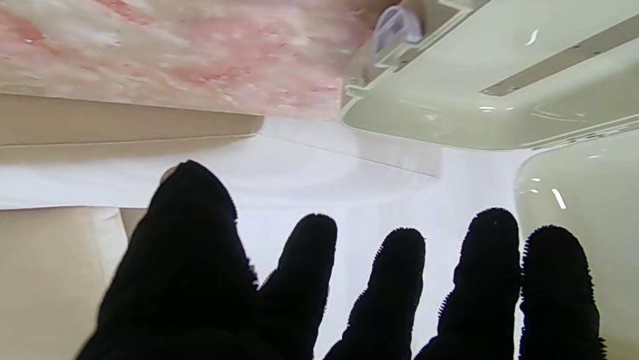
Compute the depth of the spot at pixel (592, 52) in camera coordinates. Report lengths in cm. 29.5 cm
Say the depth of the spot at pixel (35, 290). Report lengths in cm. 47.6 cm
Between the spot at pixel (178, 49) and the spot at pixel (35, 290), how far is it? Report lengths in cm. 34.7 cm
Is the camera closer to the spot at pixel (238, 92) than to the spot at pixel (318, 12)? No
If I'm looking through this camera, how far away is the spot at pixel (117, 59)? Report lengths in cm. 39.2 cm
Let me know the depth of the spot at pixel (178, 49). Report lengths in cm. 36.4 cm
